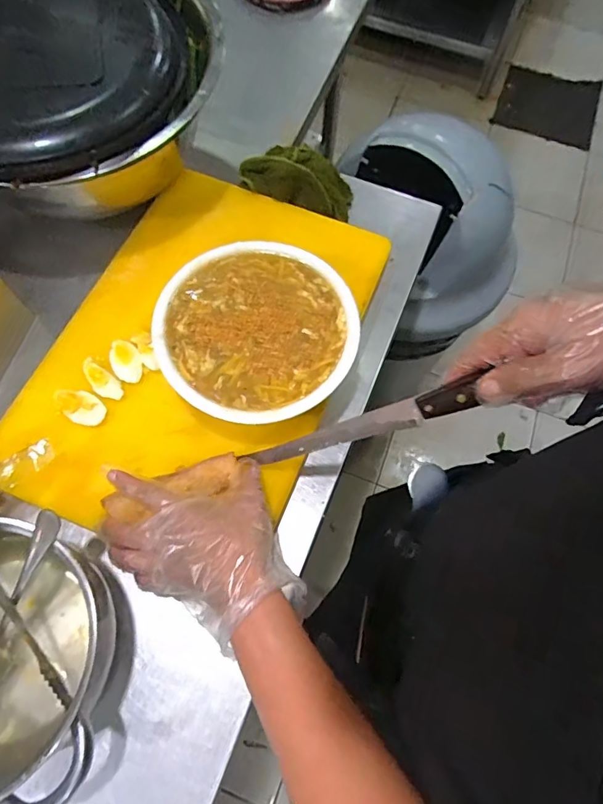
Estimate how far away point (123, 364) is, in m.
0.513
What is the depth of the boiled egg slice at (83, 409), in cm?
50.0
